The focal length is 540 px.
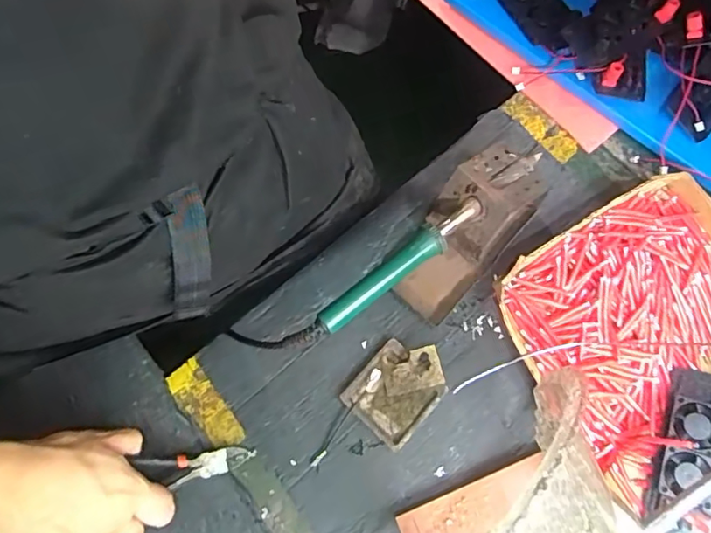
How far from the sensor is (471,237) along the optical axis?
496mm

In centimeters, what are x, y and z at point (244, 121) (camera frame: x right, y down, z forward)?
(-6.9, -9.4, 34.4)

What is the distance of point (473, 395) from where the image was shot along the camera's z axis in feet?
1.646

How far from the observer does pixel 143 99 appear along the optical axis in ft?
0.938

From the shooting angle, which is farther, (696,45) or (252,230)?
(696,45)

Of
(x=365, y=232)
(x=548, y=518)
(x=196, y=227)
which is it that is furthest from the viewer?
(x=365, y=232)

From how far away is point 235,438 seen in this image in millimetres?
515

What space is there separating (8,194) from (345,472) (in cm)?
34.5

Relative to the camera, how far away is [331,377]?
0.519 meters

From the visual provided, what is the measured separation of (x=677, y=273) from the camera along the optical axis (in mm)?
484

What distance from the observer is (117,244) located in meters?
0.354

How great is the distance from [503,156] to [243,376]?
0.318 metres

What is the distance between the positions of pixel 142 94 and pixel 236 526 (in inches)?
14.70

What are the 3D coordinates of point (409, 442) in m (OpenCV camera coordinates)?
(0.051, 0.156, 0.499)

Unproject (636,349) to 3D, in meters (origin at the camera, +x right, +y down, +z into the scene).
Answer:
(0.256, 0.074, 0.478)

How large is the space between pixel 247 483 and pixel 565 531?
0.921 ft

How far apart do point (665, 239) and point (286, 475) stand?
1.347ft

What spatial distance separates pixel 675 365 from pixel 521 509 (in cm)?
26.9

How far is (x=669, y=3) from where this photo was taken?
1.678 feet

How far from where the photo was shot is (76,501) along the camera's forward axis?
1.399ft

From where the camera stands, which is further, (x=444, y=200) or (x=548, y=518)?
(x=444, y=200)

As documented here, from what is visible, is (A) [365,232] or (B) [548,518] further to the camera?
(A) [365,232]

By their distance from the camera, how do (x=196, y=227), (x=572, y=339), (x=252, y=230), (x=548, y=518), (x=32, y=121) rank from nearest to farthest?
1. (x=32, y=121)
2. (x=548, y=518)
3. (x=196, y=227)
4. (x=252, y=230)
5. (x=572, y=339)
